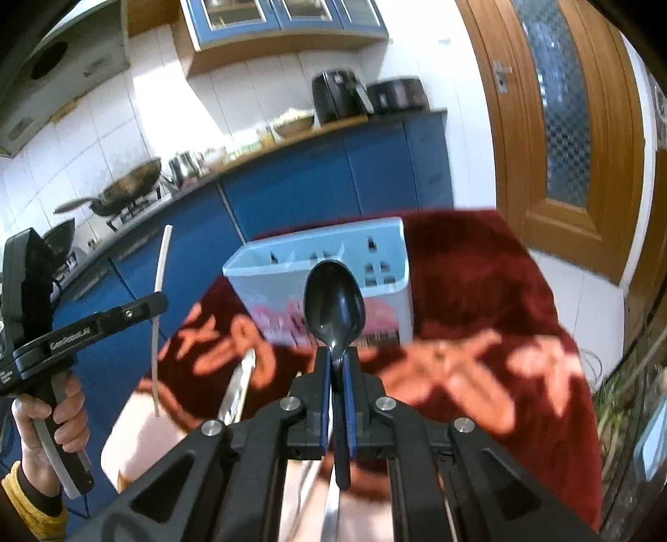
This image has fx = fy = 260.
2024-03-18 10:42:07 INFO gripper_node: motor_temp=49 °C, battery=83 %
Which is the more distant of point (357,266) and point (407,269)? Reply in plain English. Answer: Point (357,266), I'd say.
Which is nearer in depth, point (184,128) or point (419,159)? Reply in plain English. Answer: It looks like point (184,128) is nearer.
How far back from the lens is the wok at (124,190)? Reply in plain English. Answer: The wok at (124,190) sits about 0.547 m away.
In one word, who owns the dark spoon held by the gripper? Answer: Unknown
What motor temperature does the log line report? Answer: The log line reports a motor temperature of 49 °C.
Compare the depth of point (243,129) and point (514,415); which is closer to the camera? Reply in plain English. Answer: Should be point (514,415).
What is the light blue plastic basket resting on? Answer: It is resting on a dark red cloth with an orange pattern.
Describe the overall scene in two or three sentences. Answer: A black gripper holds a dark spoon in a kitchen with blue cabinets and white wall tiles. Behind the spoon, a light blue plastic basket rests on a dark red patterned cloth, and a hand holding another black device is visible at the left. A wooden door with a patterned glass panel stands at the right.
